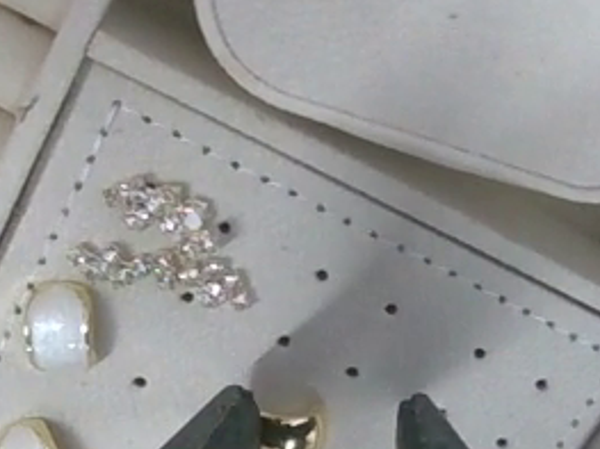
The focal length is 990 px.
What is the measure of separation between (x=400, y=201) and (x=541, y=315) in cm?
3.0

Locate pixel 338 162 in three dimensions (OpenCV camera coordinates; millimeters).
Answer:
(6, -8, 140)

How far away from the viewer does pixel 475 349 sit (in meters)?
0.153

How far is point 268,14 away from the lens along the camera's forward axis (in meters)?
0.124

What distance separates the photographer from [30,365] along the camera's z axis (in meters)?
0.151

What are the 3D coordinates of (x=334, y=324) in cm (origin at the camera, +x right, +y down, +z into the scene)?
(0.6, 1.5, 15.0)

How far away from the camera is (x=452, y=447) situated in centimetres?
11.2

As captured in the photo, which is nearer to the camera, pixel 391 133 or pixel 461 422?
pixel 391 133

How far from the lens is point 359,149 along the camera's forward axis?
14.2 centimetres

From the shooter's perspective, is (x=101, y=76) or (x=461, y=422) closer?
(x=101, y=76)

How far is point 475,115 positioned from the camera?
13.1 cm

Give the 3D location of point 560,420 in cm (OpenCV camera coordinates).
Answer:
(4.3, 3.2, 15.6)

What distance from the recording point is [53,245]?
0.144 meters

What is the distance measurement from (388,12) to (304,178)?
0.028m

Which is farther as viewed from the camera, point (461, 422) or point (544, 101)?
point (461, 422)

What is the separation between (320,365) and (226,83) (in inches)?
1.81

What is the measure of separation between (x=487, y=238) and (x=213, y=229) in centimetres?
4.0

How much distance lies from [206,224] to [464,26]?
4.6cm

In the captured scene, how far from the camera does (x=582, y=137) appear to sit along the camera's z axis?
0.434 ft

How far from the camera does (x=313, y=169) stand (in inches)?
5.59
